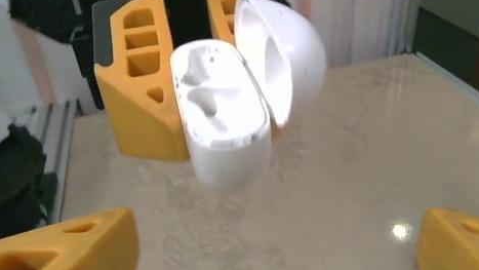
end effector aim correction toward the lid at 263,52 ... Left by 5 mm and up by 33 mm
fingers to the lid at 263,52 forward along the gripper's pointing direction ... 32 mm
